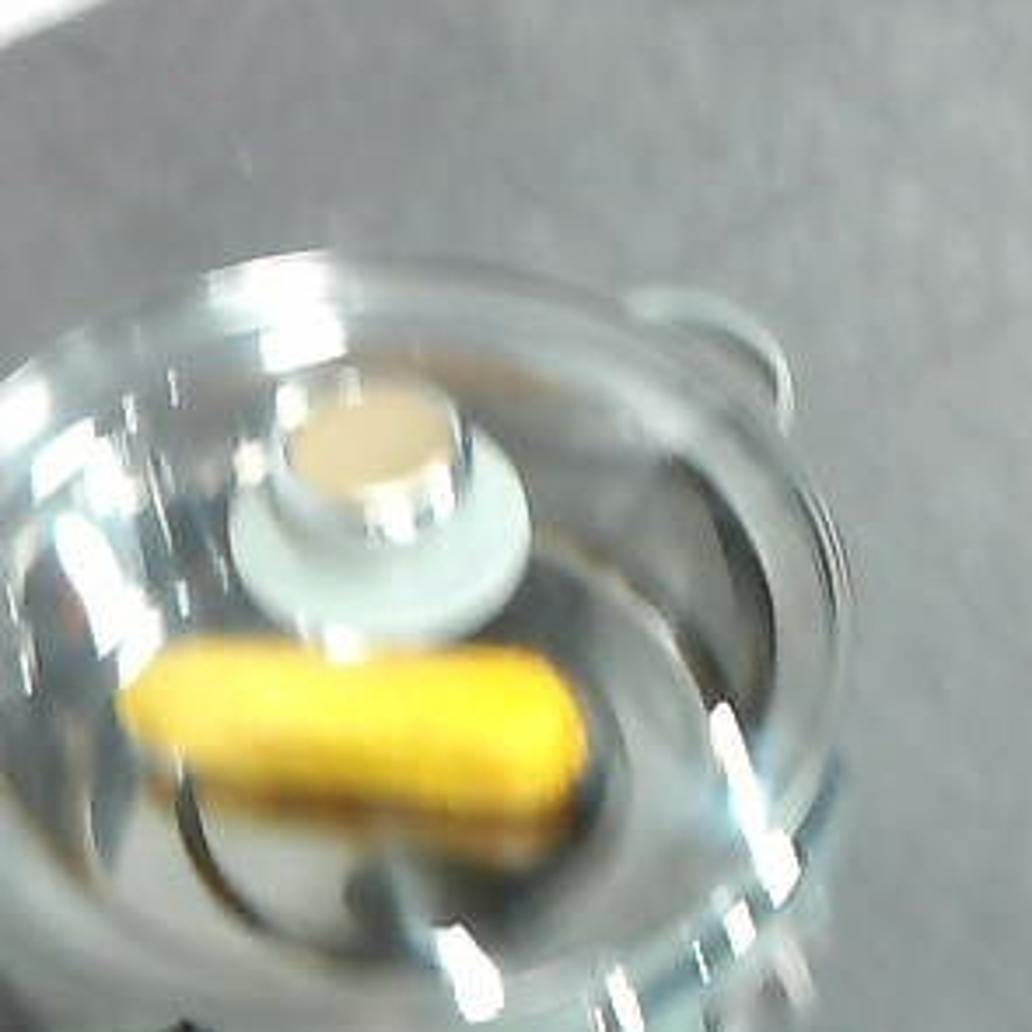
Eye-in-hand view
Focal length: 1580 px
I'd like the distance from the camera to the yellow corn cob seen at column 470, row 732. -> It's about 452 mm away.
